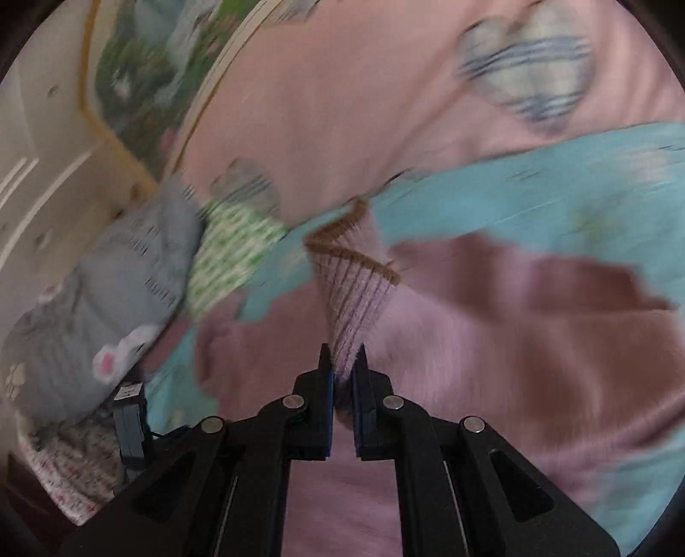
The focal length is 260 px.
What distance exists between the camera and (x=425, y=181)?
0.336m

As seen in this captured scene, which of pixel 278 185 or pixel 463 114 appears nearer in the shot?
pixel 463 114

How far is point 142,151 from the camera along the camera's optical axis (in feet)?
2.932

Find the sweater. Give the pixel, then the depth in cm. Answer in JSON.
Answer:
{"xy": [514, 343], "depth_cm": 16.6}

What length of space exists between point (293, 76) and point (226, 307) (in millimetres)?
477

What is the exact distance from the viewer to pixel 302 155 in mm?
391

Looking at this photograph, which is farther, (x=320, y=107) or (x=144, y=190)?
(x=144, y=190)

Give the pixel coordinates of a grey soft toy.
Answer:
(99, 291)

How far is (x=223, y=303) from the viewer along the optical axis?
564mm

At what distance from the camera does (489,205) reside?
249 millimetres

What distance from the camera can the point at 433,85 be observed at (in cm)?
23.6

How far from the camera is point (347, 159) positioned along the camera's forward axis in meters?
0.372

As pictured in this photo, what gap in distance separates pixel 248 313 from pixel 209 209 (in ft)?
1.061

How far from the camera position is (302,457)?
6.6cm

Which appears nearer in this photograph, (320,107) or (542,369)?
(542,369)

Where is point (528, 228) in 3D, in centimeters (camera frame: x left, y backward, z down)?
(-18.4, -20.8, -5.7)

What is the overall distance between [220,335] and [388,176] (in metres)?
0.447

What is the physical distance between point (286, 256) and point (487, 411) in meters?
0.446

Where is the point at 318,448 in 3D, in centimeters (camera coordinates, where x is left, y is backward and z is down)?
(0.6, -6.5, 4.6)

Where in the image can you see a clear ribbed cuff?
[355,291]
